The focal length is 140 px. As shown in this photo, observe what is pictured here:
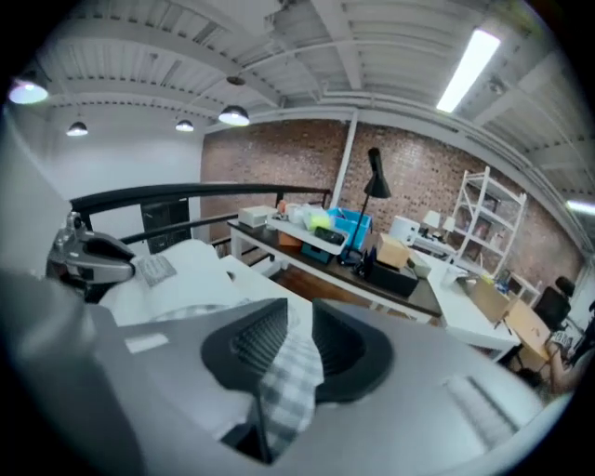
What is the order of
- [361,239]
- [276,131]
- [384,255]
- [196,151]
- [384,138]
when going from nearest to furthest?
[384,255] < [361,239] < [384,138] < [276,131] < [196,151]

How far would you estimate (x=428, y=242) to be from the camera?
139.0 cm

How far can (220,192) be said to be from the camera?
0.801 meters

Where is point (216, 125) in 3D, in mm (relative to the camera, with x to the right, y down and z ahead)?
(-2945, -3802, 3894)

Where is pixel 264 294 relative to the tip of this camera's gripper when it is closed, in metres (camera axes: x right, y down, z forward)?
(-0.089, 0.124, 0.268)

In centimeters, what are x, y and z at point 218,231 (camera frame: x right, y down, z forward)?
(-317.3, -0.2, 510.8)

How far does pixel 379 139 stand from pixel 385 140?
100mm

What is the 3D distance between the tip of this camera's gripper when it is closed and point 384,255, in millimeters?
531

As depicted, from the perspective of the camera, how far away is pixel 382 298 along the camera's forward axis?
1.565 feet

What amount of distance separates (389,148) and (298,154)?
5.905ft

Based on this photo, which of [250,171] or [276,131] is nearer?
[276,131]

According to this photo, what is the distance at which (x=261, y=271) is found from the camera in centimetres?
144.6

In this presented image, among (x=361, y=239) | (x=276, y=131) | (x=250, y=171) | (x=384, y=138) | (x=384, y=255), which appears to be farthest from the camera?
(x=250, y=171)

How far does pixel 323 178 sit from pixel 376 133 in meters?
1.320

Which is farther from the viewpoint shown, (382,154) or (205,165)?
(205,165)

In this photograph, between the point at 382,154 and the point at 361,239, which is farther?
the point at 382,154

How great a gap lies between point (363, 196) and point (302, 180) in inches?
51.84

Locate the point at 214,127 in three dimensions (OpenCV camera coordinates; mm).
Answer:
(-3066, -3803, 3970)

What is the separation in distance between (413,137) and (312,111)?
6.423ft

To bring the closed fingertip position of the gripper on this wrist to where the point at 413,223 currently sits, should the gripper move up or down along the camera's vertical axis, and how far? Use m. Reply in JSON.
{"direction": "up", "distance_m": 0.113}

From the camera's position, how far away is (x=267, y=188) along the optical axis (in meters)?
1.152

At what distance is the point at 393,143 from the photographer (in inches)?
75.59

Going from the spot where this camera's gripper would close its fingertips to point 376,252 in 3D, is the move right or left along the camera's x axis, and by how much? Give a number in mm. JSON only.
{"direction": "right", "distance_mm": 366}

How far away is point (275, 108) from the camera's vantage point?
111.37 inches

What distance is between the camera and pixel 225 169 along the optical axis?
418.2 centimetres

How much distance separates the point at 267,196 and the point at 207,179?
3.364 m

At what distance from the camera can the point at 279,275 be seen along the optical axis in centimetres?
161.4
